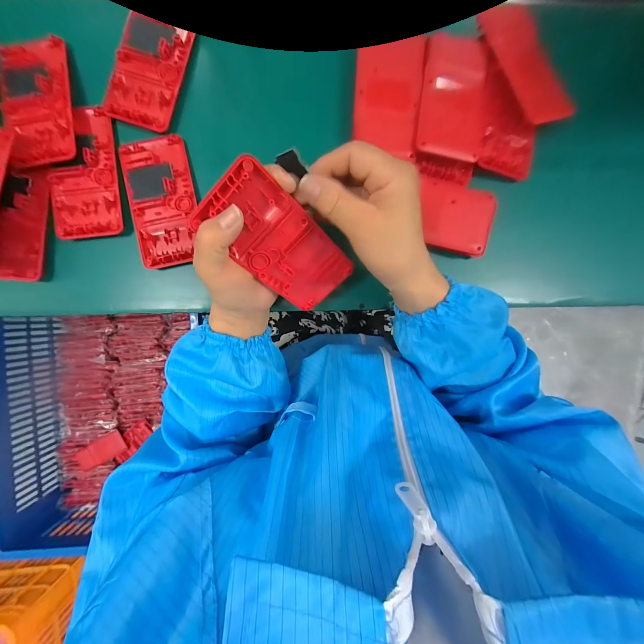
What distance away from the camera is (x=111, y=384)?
0.77m

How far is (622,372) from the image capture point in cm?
70.7

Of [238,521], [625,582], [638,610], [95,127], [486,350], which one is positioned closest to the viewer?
[638,610]

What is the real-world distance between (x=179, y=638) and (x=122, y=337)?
0.84 m

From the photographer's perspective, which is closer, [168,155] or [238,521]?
[238,521]

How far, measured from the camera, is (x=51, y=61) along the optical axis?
0.26 meters

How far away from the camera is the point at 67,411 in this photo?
75.3 centimetres

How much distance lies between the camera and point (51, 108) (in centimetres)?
25.3

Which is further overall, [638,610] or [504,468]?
[504,468]

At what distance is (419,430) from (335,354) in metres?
0.10

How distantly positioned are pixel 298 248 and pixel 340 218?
45 millimetres

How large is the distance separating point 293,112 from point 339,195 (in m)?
0.20

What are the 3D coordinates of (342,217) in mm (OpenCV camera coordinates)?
(13, -68, 181)

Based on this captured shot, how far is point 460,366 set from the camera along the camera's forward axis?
0.714ft

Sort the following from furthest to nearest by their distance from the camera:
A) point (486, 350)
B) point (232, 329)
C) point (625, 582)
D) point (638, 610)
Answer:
point (232, 329), point (486, 350), point (625, 582), point (638, 610)

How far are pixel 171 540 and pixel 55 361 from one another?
0.91 metres

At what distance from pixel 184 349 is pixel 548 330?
84.0 cm

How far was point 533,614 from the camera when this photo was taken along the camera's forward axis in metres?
0.10

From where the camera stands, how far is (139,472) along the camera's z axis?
260 mm

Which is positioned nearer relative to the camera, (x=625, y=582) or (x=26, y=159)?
(x=625, y=582)

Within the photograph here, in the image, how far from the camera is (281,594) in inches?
4.55

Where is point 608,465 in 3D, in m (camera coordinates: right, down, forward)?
(0.184, 0.092, 0.179)

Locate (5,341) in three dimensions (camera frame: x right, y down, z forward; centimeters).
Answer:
(-74.1, 4.6, 65.0)
